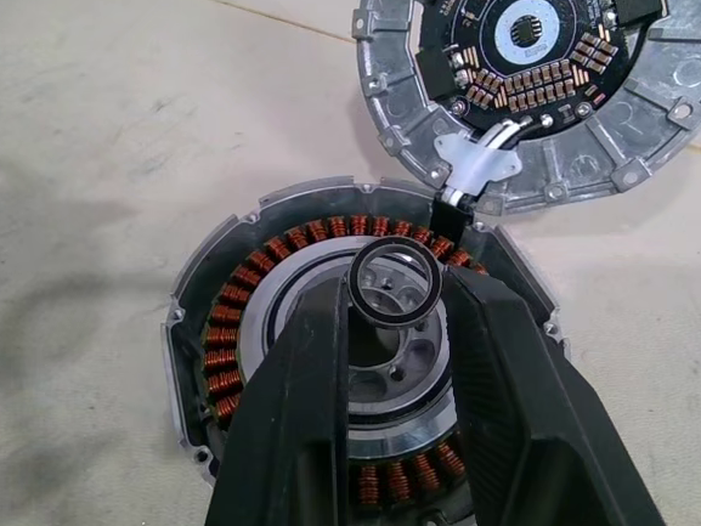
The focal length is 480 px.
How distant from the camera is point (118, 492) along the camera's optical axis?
117 millimetres

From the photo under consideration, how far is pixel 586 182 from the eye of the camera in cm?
11.5

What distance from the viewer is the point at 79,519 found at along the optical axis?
113 mm

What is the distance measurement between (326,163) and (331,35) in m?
0.092

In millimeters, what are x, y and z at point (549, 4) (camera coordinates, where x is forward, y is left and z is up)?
(113, -48, 62)

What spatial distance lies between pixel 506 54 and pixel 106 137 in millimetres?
156

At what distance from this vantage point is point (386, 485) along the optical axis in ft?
0.318

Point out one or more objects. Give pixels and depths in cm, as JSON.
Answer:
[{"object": "silver spoked rotor", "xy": [386, 379], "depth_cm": 10.5}, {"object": "lid", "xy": [540, 69], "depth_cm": 11.6}, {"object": "motor housing", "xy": [210, 323], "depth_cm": 11.5}]

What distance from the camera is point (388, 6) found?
0.410 ft

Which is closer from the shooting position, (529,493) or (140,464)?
(529,493)

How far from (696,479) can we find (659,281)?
0.057m

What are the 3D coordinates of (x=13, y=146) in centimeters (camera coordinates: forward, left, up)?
(18.7, 13.4, 4.6)

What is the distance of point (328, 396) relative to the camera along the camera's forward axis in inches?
2.49

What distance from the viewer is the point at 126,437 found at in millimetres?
123

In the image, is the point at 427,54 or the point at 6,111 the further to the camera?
the point at 6,111

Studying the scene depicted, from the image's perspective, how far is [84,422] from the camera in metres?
0.125

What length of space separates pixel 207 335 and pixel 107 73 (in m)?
0.166

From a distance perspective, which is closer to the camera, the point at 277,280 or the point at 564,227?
the point at 277,280
